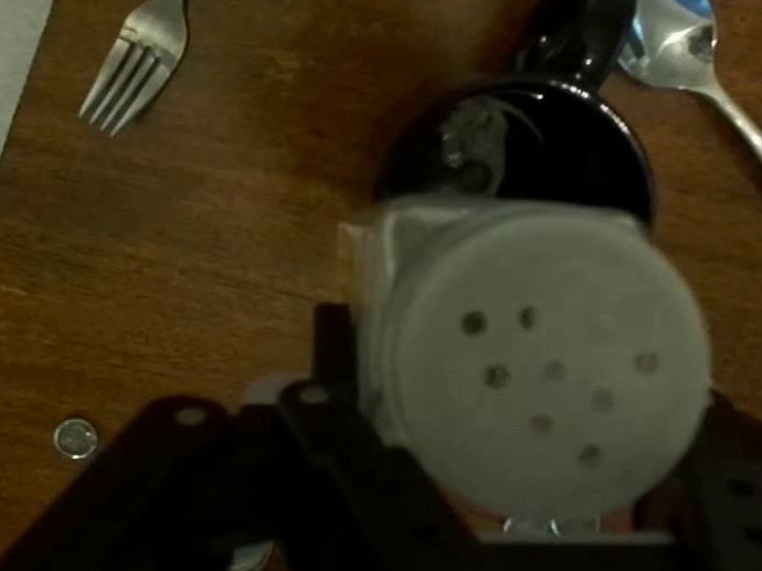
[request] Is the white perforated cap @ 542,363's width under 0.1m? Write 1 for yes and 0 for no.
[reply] 1
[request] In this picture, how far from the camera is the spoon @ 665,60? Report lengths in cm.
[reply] 29.8cm.
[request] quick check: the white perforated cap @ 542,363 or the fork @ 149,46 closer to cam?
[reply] It's the white perforated cap.
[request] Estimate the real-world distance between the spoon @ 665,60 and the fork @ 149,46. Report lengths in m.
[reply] About 0.193m, straight-line.
